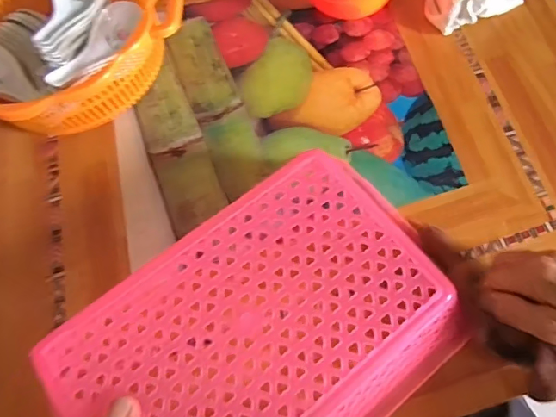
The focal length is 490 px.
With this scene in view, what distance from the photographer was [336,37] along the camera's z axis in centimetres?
52.4

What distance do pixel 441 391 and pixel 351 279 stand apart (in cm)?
13.3

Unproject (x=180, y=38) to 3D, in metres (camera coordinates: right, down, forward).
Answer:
(-0.106, -0.192, 0.562)

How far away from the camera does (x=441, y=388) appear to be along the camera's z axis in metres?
0.387

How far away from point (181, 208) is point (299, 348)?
20.3cm

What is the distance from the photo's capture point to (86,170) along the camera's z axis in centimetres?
51.5

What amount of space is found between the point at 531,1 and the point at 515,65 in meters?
0.088

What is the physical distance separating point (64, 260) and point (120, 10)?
0.836 feet

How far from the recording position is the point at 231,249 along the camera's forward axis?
367 mm

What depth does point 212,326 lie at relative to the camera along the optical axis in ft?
1.133

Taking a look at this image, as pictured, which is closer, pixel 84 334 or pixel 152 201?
pixel 84 334

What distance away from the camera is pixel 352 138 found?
0.474 m

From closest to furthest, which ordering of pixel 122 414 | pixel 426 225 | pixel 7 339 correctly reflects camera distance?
pixel 122 414
pixel 426 225
pixel 7 339

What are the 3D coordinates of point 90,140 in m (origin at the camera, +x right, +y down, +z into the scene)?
(-0.186, -0.071, 0.528)

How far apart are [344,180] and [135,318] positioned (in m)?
0.178

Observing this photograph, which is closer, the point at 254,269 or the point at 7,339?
the point at 254,269

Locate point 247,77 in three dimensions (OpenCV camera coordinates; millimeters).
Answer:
(-29, -141, 525)

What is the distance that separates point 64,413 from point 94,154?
0.261 meters

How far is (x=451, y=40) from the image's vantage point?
498mm

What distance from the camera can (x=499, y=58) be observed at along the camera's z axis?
0.475 metres

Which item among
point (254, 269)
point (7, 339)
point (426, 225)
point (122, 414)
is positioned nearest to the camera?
point (122, 414)

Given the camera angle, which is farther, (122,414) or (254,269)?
(254,269)

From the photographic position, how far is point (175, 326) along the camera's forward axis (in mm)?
352
